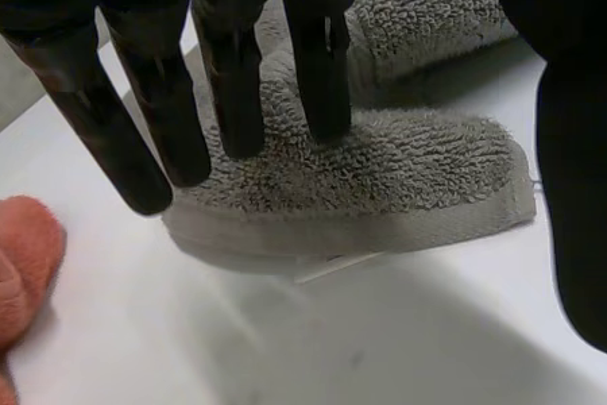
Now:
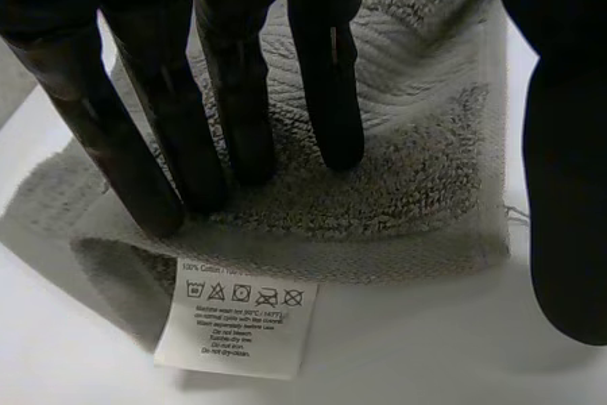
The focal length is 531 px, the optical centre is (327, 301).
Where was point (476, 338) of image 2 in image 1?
[395, 282]
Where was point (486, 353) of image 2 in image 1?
[396, 292]
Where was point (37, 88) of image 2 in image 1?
out of view
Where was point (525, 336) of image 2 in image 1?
[422, 288]
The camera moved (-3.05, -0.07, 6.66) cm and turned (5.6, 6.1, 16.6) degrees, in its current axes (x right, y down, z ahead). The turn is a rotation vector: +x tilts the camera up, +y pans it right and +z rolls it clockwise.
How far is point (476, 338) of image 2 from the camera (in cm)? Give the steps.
Same point in image 1: (395, 282)
Lens distortion: small
With the camera's turn undone = (395, 282) rotated by (-5.6, -6.1, -16.6) degrees = (338, 323)
Disparity in x = 338 - 476 = -138 px
Pixels from centre = 338 - 327 = 11 px
Depth = (focal length * move right - pixels from centre * move ahead) / disparity = (531 * (-3.05) - 11 * 6.66) / (-138) = (-1619.55 - 73.26) / (-138) = -1692.81 / (-138) = 12.3 cm
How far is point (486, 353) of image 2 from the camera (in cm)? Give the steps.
Same point in image 1: (396, 292)
Lens distortion: small
With the camera's turn undone = (396, 292) rotated by (-5.6, -6.1, -16.6) degrees = (342, 332)
Disparity in x = 342 - 486 = -144 px
Pixels from centre = 342 - 327 = 15 px
Depth = (focal length * move right - pixels from centre * move ahead) / disparity = (531 * (-3.05) - 15 * 6.66) / (-144) = (-1619.55 - 99.9) / (-144) = -1719.45 / (-144) = 11.9 cm
